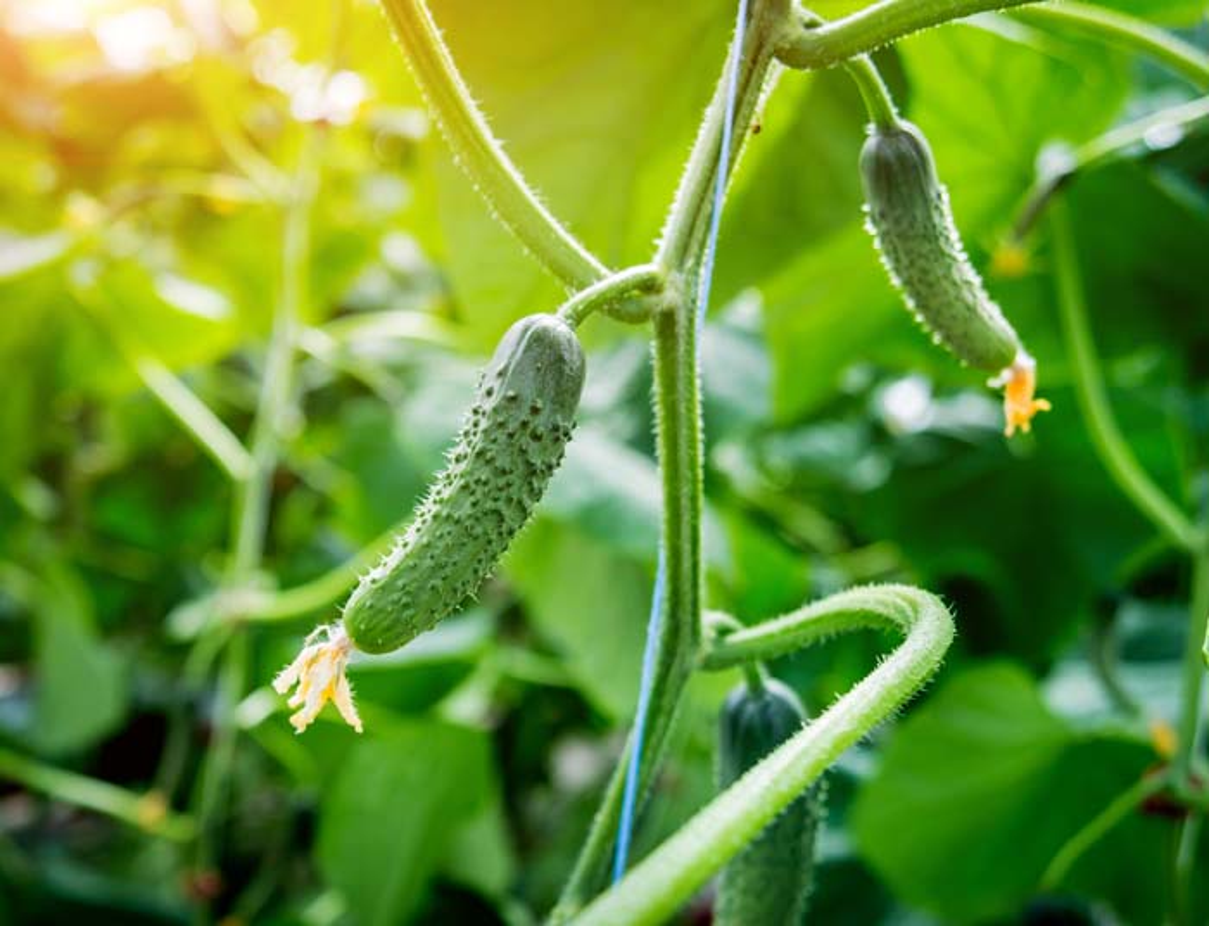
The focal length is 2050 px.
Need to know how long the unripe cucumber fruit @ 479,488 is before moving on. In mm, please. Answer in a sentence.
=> The actual length of the unripe cucumber fruit @ 479,488 is close to 76 millimetres.
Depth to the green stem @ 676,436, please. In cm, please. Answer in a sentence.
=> Looking through the camera, the green stem @ 676,436 is about 45.6 centimetres away.
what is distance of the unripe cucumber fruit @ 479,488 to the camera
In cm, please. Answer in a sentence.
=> The range from the camera to the unripe cucumber fruit @ 479,488 is 41.4 centimetres.
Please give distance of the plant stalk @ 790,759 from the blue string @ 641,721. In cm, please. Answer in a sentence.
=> The actual distance between the plant stalk @ 790,759 and the blue string @ 641,721 is close to 7.1 centimetres.
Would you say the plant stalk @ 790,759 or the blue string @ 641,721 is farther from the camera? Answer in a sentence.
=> Seen from the camera, of the plant stalk @ 790,759 and the blue string @ 641,721 the further one is the blue string.
